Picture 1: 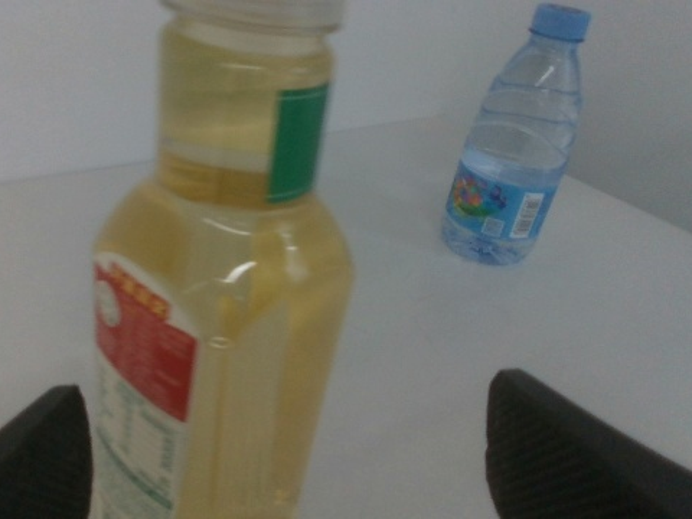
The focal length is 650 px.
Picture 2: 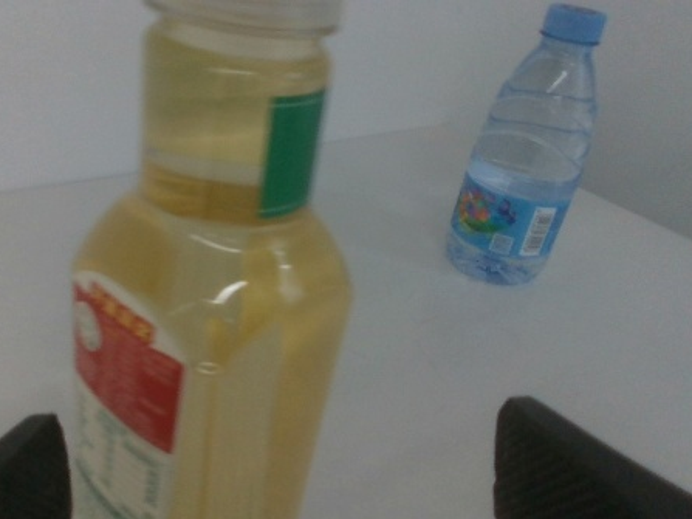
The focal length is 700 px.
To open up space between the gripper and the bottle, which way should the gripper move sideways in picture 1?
Left

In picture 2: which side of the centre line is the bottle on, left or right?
Right

